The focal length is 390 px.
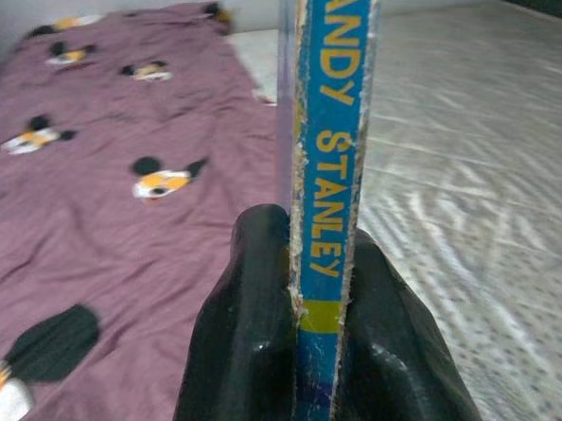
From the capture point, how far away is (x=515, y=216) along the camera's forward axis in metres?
0.58

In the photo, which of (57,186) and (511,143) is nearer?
(57,186)

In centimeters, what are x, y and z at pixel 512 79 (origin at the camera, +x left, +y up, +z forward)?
(-58.1, 32.8, 95.8)

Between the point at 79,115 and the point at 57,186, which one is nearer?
the point at 57,186

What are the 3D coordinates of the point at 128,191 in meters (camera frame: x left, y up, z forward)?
(0.250, 0.031, 0.622)

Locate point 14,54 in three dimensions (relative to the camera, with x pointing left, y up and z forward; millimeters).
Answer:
(722, 424, 1019)

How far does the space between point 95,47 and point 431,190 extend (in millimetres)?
939

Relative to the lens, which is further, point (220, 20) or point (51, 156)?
point (220, 20)

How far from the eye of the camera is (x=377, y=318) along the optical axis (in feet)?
0.20

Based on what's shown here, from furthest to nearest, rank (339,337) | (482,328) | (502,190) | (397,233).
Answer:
1. (502,190)
2. (397,233)
3. (482,328)
4. (339,337)

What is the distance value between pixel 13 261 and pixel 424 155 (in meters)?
0.68

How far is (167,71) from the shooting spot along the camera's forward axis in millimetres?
964

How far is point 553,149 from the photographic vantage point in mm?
717

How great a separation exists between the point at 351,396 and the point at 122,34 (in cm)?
122.3

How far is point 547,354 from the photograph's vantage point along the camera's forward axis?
42.0cm

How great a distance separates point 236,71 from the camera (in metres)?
0.97

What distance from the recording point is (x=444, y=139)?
749mm

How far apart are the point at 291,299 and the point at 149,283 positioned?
0.45 m

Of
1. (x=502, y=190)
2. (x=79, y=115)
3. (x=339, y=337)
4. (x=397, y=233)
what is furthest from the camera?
(x=79, y=115)

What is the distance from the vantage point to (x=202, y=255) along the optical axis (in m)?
0.50

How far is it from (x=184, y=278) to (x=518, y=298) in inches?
16.28

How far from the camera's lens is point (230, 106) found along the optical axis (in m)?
0.82

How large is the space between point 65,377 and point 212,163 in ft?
1.28
